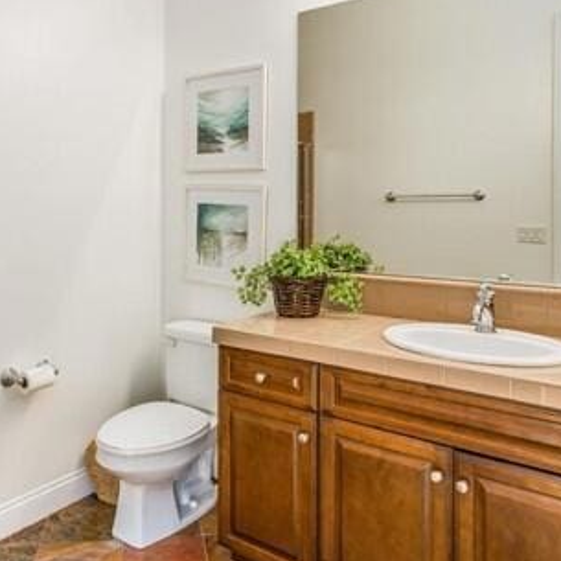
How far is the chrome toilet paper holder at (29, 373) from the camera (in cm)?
212.5
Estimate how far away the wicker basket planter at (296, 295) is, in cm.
203.7
